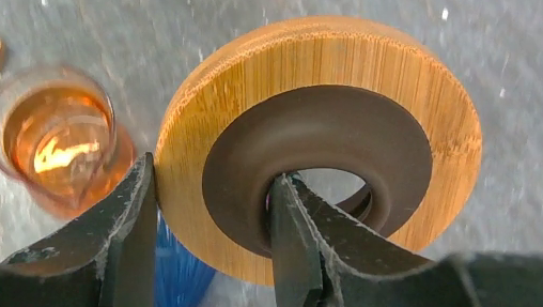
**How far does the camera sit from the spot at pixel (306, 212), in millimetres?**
about 99 millimetres

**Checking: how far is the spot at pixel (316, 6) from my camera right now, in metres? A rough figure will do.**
about 0.46 metres

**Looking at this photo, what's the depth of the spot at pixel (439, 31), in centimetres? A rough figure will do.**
about 49 centimetres

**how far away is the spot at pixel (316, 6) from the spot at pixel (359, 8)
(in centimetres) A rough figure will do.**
about 5 centimetres

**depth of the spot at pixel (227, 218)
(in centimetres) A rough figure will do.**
about 14 centimetres

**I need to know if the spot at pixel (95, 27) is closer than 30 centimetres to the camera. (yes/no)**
no

